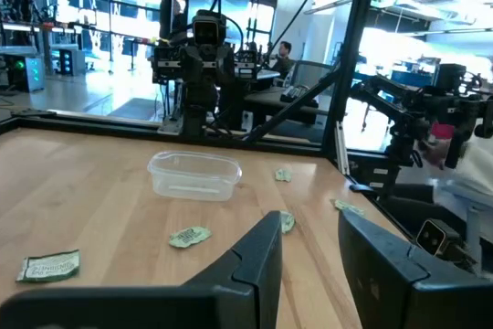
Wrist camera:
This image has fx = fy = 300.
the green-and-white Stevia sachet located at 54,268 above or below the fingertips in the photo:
Below.
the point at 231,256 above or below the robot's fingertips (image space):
Below.
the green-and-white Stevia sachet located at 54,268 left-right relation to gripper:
Left.
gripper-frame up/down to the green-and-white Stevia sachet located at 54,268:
Down 13.8 cm.
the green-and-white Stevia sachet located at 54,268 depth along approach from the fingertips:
14.3 cm.
